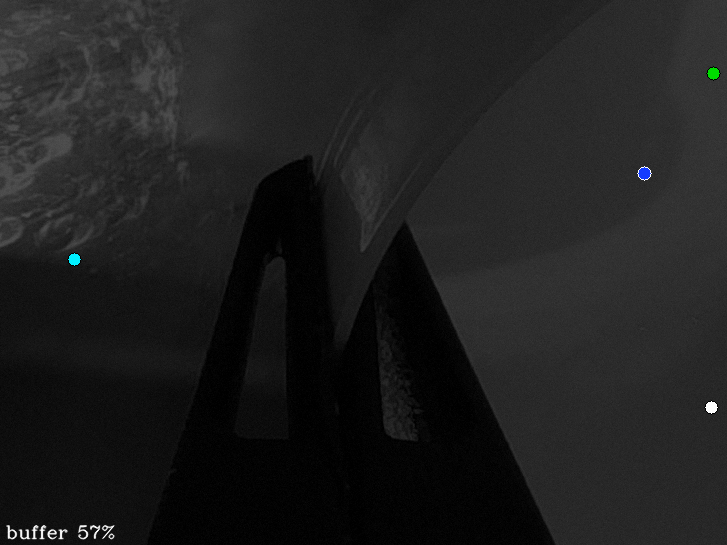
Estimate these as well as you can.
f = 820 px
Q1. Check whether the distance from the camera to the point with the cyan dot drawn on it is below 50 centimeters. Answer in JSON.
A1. {"estimate": true}

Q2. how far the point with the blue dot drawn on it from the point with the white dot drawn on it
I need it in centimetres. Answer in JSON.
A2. {"estimate_cm": 4.7}

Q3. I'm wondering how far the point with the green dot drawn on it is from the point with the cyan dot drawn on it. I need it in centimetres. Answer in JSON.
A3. {"estimate_cm": 26.2}

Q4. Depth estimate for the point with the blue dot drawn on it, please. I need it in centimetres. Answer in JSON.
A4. {"estimate_cm": 17.0}

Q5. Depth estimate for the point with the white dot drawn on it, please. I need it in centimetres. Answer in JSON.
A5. {"estimate_cm": 17.1}

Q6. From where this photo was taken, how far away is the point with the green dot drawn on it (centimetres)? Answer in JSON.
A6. {"estimate_cm": 15.9}

